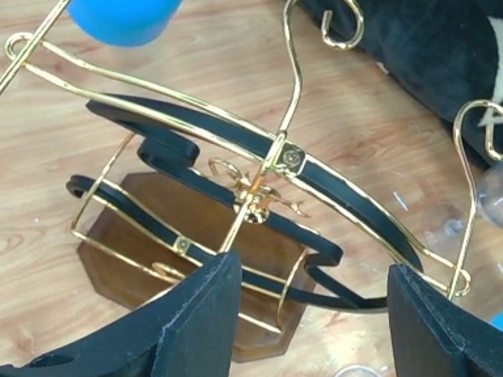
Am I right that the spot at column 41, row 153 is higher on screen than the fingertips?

Yes

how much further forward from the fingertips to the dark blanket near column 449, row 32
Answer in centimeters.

36.8 cm

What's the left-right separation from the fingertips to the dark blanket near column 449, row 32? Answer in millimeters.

Right by 125 mm

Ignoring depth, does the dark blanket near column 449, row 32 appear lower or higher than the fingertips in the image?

Higher

